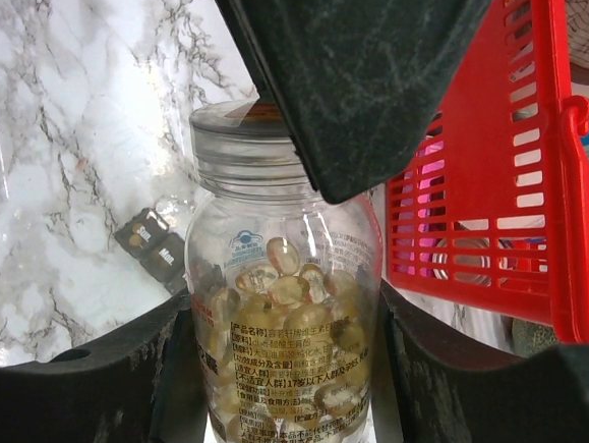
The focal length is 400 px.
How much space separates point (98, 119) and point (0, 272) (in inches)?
5.77

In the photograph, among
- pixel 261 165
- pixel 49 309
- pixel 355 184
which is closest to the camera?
pixel 355 184

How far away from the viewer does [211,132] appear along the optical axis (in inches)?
3.01

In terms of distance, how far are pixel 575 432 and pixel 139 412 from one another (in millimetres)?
68

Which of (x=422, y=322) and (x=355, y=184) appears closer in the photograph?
(x=355, y=184)

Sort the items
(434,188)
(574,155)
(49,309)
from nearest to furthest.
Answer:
(574,155) → (49,309) → (434,188)

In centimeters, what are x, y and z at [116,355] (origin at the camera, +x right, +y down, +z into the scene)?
(-3.3, 2.5, 7.3)

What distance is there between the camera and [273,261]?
0.08 meters

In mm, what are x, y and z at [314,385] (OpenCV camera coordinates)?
(5, 38, 92)

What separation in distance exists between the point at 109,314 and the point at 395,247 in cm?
29.0

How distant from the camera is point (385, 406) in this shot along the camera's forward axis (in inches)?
3.95

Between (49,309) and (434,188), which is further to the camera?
(434,188)

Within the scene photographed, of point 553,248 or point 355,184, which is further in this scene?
point 553,248

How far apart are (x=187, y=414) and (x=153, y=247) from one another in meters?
0.26

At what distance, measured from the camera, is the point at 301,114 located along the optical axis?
0.154 feet

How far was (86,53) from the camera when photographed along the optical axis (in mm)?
357

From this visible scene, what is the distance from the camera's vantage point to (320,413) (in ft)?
0.31

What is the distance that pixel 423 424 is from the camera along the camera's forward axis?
6.8 centimetres

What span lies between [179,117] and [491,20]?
28.5 centimetres

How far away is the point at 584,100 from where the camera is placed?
234 mm

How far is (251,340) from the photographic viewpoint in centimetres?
8.7

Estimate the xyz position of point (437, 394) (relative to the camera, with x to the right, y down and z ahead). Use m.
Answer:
(0.022, 0.026, 0.060)

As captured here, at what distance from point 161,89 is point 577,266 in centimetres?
36.4
